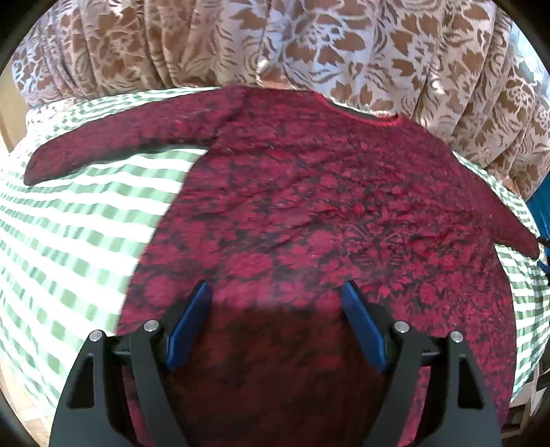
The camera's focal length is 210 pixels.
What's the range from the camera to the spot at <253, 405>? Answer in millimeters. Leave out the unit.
75
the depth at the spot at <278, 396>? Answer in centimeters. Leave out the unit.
7.9
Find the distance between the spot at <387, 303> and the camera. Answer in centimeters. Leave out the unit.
11.4
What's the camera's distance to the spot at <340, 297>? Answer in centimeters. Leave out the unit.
11.4
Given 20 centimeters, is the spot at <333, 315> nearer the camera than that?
yes
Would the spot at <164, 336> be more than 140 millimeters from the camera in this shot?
no
